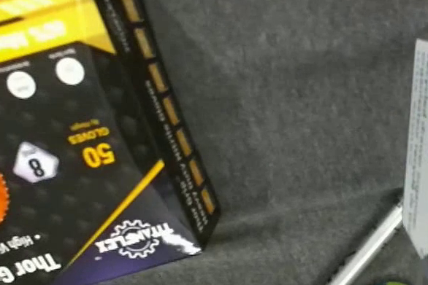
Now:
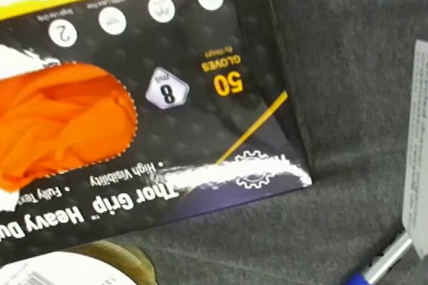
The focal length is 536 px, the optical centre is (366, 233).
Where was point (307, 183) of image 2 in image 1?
[194, 251]
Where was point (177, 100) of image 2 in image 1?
[47, 173]
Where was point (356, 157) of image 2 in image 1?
[266, 217]
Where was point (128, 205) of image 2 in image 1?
[9, 278]
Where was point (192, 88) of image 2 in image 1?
[61, 161]
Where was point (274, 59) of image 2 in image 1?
[144, 129]
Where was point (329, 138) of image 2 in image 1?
[236, 199]
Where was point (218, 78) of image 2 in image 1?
[87, 150]
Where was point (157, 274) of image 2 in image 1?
out of view
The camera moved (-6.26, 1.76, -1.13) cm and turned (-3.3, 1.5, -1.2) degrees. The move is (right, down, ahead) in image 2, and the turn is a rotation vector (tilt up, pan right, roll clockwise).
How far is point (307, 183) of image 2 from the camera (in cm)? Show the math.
In image 1: (194, 251)
Lens distortion: small
With the camera's turn undone = (194, 251) rotated by (3.3, -1.5, 1.2) degrees = (178, 216)
Parallax in x = 178 - 307 = -129 px
Pixels from centre = 178 - 366 = -188 px
Depth = (focal length · move right - pixels from centre · move ahead) / parallax = (536 · (-6.26) - (-188) · (-1.13)) / (-129) = (-3355.36 - 212.44) / (-129) = -3567.8 / (-129) = 27.7 cm
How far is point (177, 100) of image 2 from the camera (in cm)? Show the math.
In image 1: (47, 173)
Lens distortion: small
With the camera's turn undone = (47, 173) rotated by (3.3, -1.5, 1.2) degrees = (27, 133)
Parallax in x = 27 - 177 = -150 px
Pixels from centre = 27 - 366 = -339 px
Depth = (focal length · move right - pixels from centre · move ahead) / parallax = (536 · (-6.26) - (-339) · (-1.13)) / (-150) = (-3355.36 - 383.07) / (-150) = -3738.43 / (-150) = 24.9 cm
